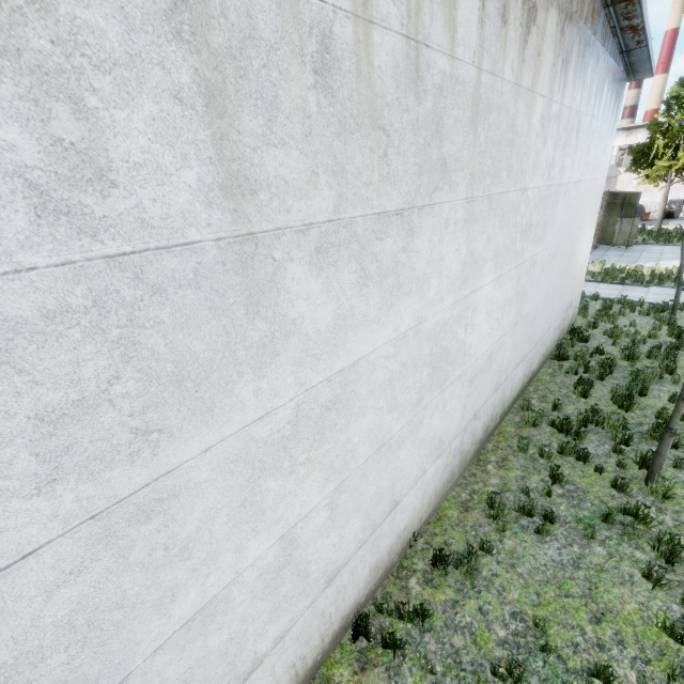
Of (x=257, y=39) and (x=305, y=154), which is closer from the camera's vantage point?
(x=257, y=39)

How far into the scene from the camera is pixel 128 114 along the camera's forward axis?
1659mm

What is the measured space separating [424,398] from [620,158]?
280 feet

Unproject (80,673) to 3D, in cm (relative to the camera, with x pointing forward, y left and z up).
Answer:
(210, 160, -204)

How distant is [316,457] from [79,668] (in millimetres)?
2037

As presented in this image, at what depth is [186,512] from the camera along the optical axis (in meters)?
2.39

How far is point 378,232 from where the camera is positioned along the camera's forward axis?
3.27 metres

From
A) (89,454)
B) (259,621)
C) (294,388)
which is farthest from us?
(259,621)

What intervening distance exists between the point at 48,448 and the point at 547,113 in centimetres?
800

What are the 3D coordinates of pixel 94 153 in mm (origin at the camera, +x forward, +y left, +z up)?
(1597, 1155, 881)

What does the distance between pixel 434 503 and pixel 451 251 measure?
14.5 feet

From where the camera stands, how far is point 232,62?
76.9 inches

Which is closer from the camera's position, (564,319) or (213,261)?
(213,261)

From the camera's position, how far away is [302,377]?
9.68ft

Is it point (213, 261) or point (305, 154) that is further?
point (305, 154)

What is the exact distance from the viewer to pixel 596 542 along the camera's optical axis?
557 cm

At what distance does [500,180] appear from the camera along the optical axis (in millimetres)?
5109

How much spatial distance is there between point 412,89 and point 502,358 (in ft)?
18.6

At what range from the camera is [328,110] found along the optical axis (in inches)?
99.3

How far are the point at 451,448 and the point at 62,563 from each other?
5.58 m

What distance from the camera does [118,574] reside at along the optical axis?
6.99ft

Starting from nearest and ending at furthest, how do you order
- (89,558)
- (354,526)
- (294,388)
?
(89,558)
(294,388)
(354,526)

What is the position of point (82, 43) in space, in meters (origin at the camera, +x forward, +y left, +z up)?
(1.49, 1.13, 1.30)
